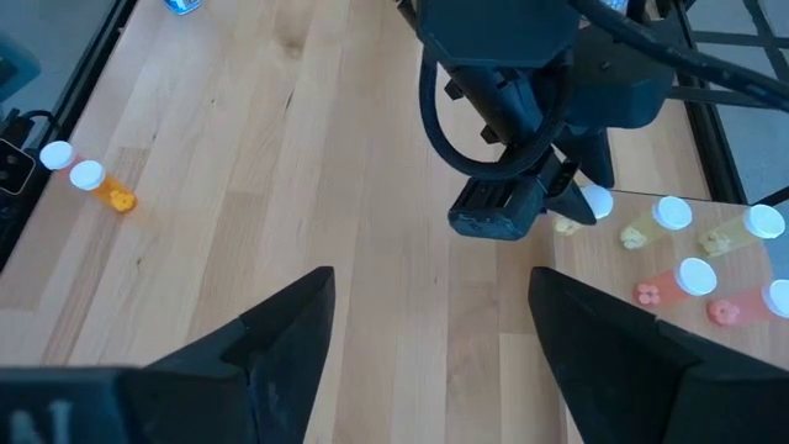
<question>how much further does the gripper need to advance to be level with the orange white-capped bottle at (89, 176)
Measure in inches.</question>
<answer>9.7in</answer>
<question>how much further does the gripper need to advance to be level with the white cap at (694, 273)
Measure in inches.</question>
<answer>6.3in</answer>
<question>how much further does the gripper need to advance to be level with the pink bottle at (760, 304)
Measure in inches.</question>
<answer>6.3in</answer>
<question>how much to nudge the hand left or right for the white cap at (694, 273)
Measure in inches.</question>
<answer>8.3in to the right</answer>
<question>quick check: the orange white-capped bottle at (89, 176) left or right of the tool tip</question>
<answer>Left</answer>
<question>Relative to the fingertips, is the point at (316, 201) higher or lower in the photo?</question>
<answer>Higher</answer>
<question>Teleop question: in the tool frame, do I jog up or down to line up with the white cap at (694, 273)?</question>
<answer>Down</answer>
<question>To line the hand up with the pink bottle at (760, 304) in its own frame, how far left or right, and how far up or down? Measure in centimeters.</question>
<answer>26.5cm to the right, then 10.6cm down</answer>
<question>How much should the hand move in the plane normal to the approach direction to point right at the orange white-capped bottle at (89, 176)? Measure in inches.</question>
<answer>11.0in to the left, then 1.2in down</answer>
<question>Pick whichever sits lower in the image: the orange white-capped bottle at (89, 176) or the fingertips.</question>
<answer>The fingertips</answer>
